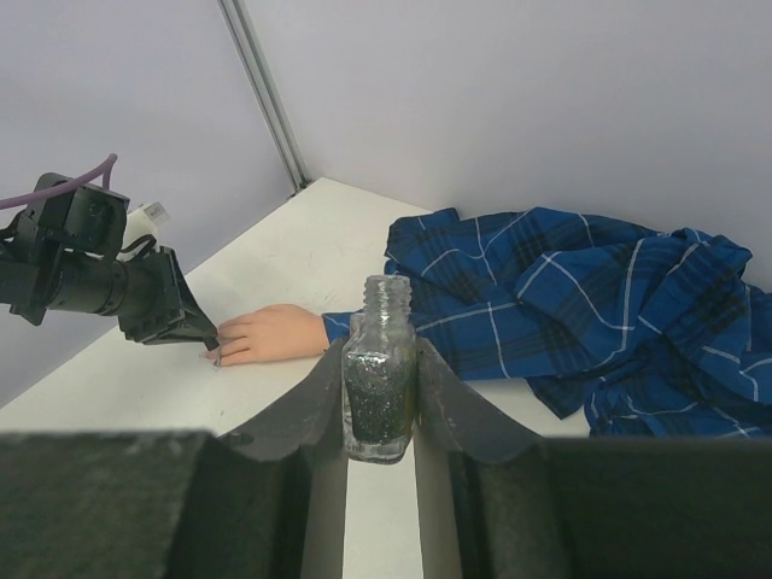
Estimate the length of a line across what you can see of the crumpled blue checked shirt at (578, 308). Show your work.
Actual span ≈ 20.1 cm
Edges: (577, 409), (579, 213)
Apparent span = √((579 - 577)² + (409 - 213)²) = 196 px
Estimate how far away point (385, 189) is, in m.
0.794
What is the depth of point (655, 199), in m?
0.479
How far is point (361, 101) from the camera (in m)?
0.690
